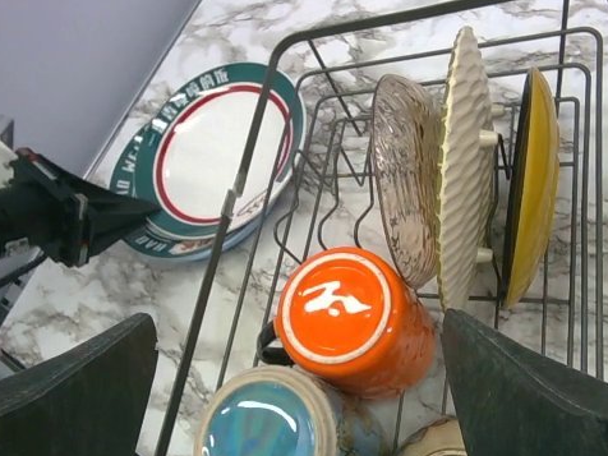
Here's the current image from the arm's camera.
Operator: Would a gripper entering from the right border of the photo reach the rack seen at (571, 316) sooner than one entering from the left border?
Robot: yes
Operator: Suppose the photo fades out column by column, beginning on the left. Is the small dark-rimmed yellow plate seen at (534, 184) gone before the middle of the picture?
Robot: no
